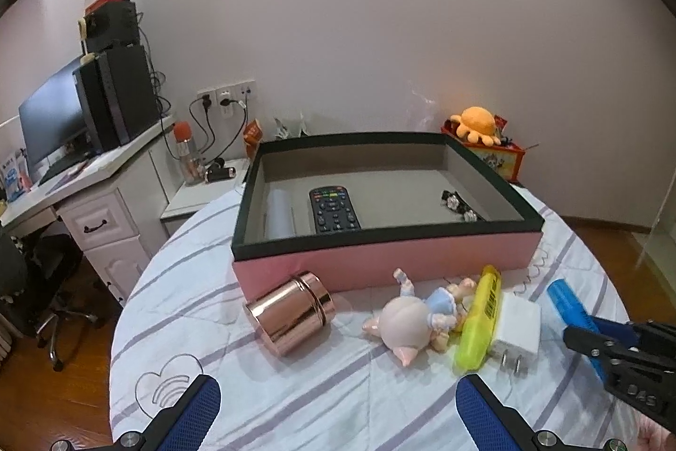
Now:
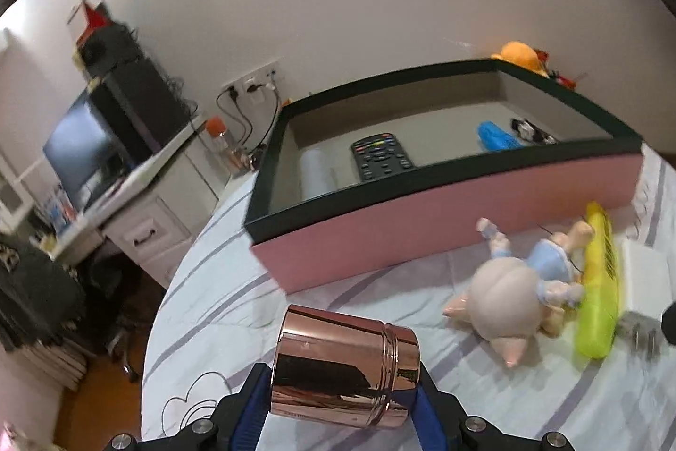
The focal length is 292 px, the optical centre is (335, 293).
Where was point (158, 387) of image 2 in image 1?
[131, 364]
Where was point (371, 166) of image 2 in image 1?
[324, 214]
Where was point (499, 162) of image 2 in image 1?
[421, 232]
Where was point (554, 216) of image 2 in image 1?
[457, 271]
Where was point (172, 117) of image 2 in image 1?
[146, 111]
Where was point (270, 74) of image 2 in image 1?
[245, 93]
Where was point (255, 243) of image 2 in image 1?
[235, 261]
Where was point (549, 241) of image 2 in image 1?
[444, 289]
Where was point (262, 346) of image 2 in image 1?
[227, 338]
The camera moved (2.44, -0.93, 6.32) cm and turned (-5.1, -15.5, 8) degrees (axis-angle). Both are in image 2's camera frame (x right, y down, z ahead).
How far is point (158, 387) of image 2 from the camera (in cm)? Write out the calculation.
Same point in image 1: (131, 364)
Lens distortion: too large to triangulate
Depth ~ 17.5 cm
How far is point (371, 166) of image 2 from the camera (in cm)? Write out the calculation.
Same point in image 1: (324, 214)
Lens distortion: too large to triangulate
Depth ~ 21.0 cm
